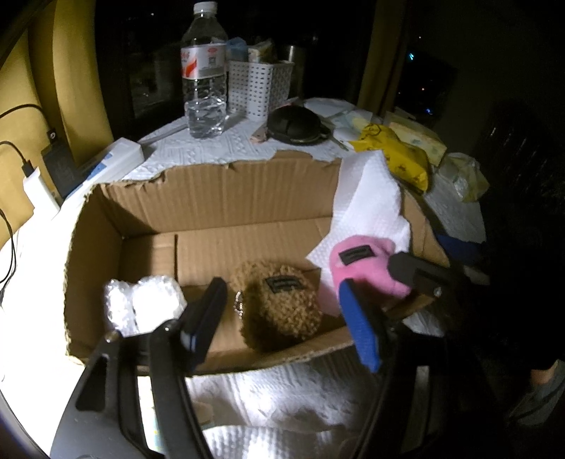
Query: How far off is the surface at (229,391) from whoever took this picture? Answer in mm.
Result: Roughly 115 mm
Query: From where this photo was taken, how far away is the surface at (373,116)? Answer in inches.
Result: Roughly 14.5 in
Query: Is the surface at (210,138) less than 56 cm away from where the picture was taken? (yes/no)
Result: Yes
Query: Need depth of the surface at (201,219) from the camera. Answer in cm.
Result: Roughly 18.1 cm
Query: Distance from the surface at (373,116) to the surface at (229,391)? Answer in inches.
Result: Roughly 18.8 in
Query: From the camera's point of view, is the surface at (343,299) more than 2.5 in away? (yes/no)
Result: Yes
